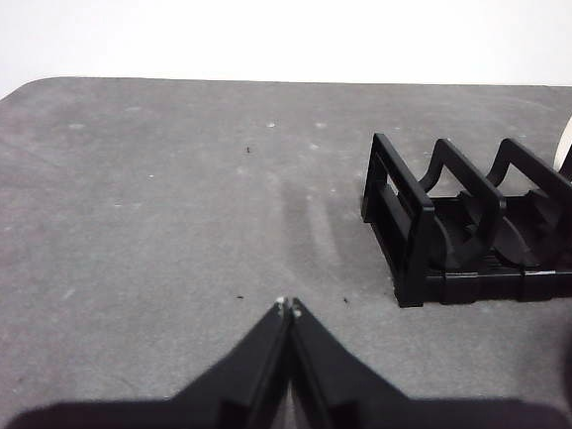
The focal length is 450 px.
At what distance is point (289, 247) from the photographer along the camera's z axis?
355 mm

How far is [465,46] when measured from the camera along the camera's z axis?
0.732 meters

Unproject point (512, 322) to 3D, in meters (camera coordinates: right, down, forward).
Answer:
(0.148, 0.071, 0.295)

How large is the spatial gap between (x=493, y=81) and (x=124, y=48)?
606 millimetres

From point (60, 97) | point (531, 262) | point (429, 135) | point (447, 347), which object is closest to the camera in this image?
point (447, 347)

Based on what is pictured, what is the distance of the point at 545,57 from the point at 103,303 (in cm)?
77.8

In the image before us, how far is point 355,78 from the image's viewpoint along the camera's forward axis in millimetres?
753

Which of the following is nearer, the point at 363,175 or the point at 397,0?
the point at 363,175

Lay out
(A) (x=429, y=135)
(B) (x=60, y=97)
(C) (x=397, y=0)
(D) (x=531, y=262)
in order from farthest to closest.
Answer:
(C) (x=397, y=0) > (B) (x=60, y=97) > (A) (x=429, y=135) > (D) (x=531, y=262)

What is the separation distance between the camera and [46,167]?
45.4cm

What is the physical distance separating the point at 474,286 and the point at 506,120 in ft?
1.322

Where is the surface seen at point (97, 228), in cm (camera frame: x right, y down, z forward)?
(-15.3, 1.1, 36.7)

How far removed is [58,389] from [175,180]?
23.9 cm

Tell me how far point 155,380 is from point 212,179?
0.237 m

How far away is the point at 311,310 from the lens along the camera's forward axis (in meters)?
0.297

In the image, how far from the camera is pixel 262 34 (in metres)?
0.709

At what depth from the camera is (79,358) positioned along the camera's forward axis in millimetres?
256

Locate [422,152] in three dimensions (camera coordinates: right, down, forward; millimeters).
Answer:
(158, -72, 524)

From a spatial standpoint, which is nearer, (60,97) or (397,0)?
(60,97)

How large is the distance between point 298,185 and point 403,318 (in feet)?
0.622

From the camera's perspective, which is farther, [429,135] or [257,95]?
[257,95]

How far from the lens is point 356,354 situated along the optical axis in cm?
26.7

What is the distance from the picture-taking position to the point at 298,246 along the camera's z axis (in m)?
0.357
